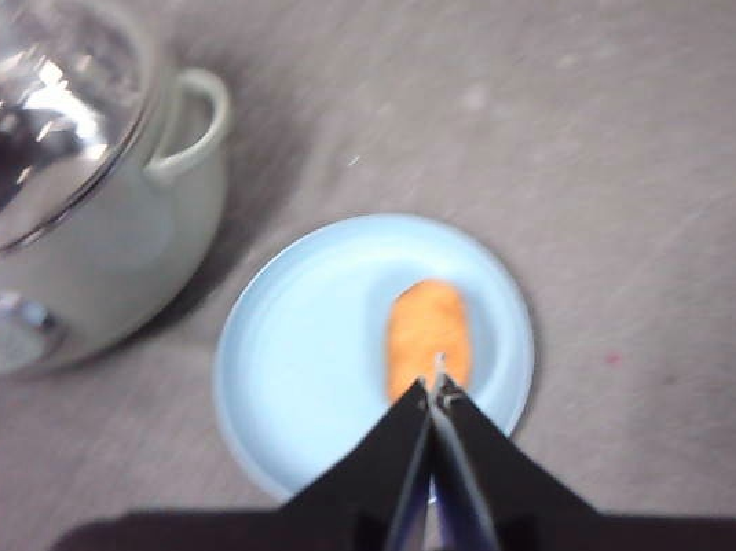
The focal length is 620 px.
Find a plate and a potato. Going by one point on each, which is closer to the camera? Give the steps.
Plate: at (315, 344), depth ≈ 42.0 cm
Potato: at (427, 334), depth ≈ 36.2 cm
Compare the depths: 36.2 < 42.0
Closer to the camera: potato
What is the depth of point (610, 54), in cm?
54.0
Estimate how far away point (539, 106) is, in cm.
51.6
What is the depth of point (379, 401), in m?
0.400
